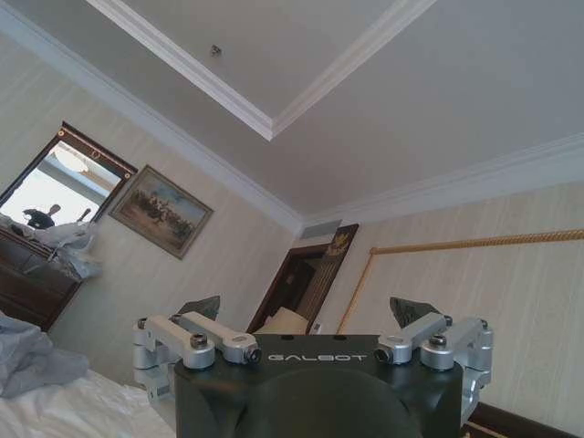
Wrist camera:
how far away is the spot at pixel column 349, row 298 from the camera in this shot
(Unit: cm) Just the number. 254.8
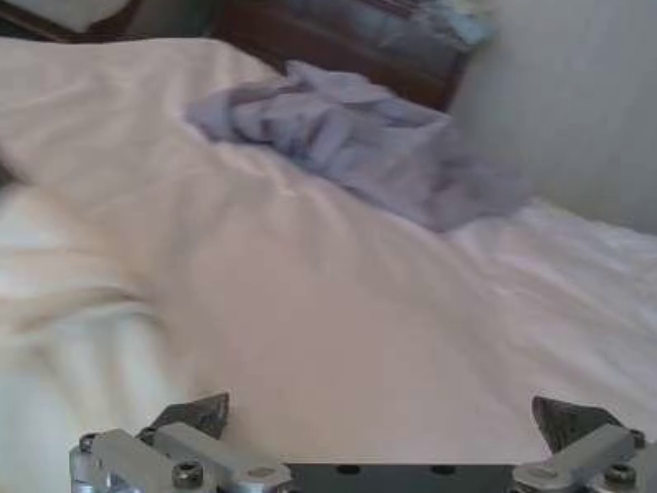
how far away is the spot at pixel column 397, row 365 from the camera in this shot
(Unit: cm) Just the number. 50.2
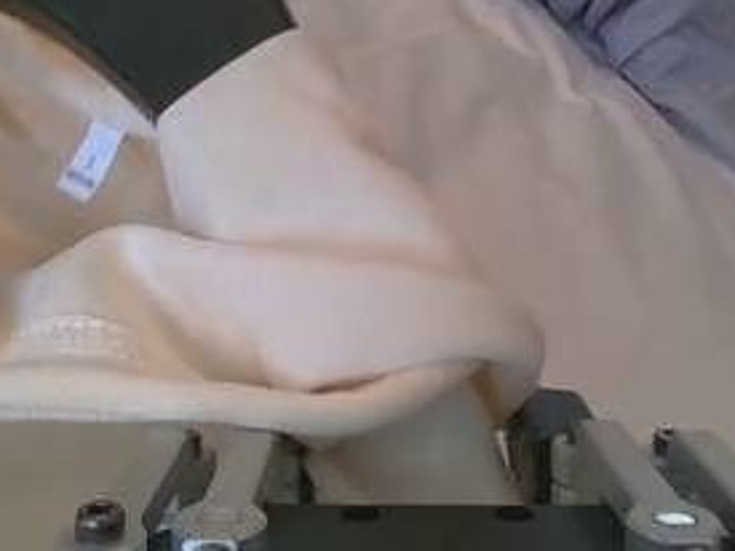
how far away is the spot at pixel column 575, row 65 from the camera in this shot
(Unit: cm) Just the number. 77.3
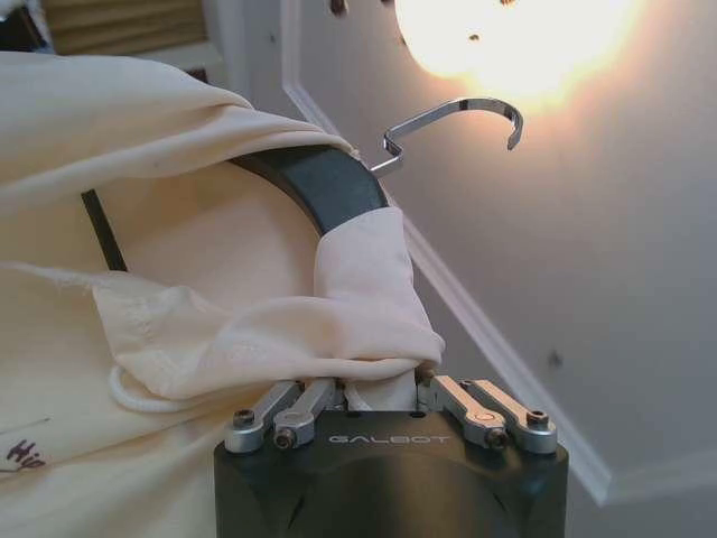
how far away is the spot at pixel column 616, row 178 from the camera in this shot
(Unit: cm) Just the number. 144.0
